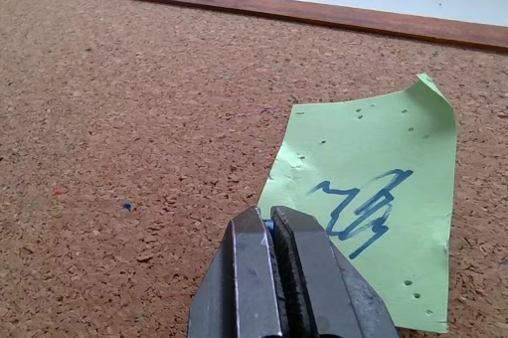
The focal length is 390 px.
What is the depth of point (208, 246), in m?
0.11
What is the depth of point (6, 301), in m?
0.10
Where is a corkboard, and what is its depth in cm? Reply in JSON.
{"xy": [56, 107], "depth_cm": 16.2}
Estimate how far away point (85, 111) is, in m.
0.16
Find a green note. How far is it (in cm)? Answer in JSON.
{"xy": [365, 165], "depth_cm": 11.9}
